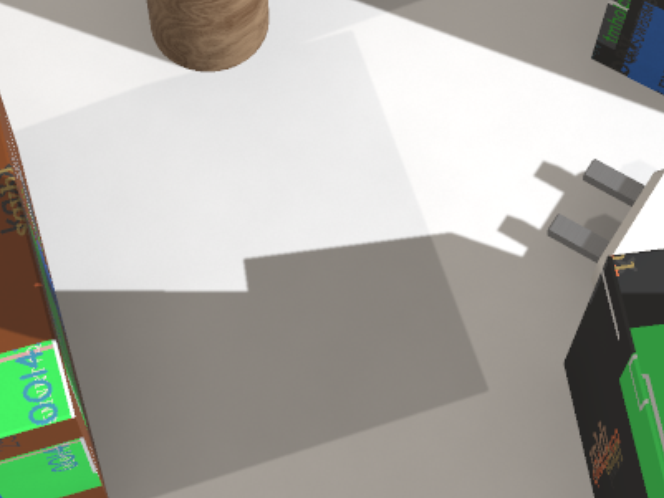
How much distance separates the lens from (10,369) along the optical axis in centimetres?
37.9

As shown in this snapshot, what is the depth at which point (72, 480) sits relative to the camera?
41.5 centimetres

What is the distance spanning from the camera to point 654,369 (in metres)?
0.388

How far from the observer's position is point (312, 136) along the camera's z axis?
1.642ft

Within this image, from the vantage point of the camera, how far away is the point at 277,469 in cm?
45.5

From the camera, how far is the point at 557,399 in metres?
0.465

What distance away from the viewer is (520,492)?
453mm

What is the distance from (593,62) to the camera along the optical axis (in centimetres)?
51.4
